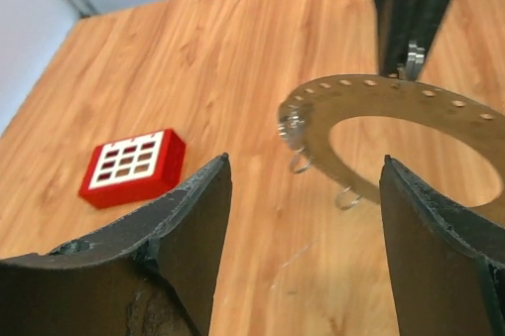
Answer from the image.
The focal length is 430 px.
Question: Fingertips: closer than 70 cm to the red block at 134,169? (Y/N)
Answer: Y.

